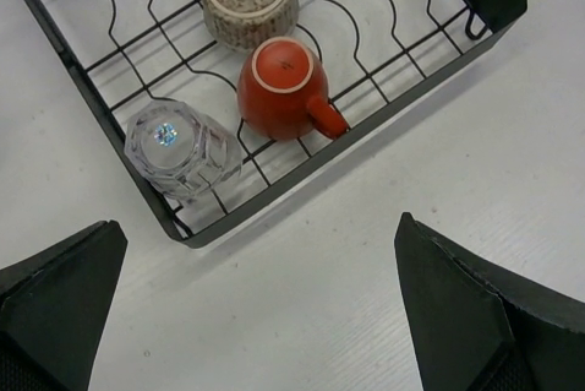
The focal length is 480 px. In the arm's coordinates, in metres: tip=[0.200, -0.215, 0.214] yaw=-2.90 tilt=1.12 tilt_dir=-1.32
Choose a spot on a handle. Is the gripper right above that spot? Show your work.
Handle: pixel (331, 124)
Where the gripper would land: (271, 281)
Error right in the image ≈ 0.040 m
Error up in the image ≈ 0.094 m
Image right, in the arm's axes = (cos(yaw), sin(yaw)) = (cos(-2.90), sin(-2.90)) = (-0.971, -0.239)
Image up, in the arm's axes = (-sin(yaw), cos(yaw)) = (0.239, -0.971)
Move = error right × image right + error up × image up = 0.040 × (-0.971, -0.239) + 0.094 × (0.239, -0.971) = (-0.016, -0.101) m
Goal = tip + move = (0.200, -0.215) + (-0.016, -0.101) = (0.184, -0.316) m
Length of the move = √((-0.016)² + (-0.101)²) = 0.102 m
Lined up (within 0.02 m)? 0.102 ≥ 0.02, so no
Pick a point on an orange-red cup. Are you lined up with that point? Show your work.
Orange-red cup: pixel (282, 86)
Where the gripper would land: (271, 281)
Error right in the image ≈ 0.009 m
Error up in the image ≈ 0.110 m
Image right, in the arm's axes = (cos(yaw), sin(yaw)) = (cos(-2.90), sin(-2.90)) = (-0.971, -0.239)
Image up, in the arm's axes = (-sin(yaw), cos(yaw)) = (0.239, -0.971)
Move = error right × image right + error up × image up = 0.009 × (-0.971, -0.239) + 0.110 × (0.239, -0.971) = (0.018, -0.109) m
Goal = tip + move = (0.200, -0.215) + (0.018, -0.109) = (0.218, -0.324) m
Length of the move = √(0.018² + (-0.109)²) = 0.110 m
Lined up (within 0.02 m)? 0.110 ≥ 0.02, so no
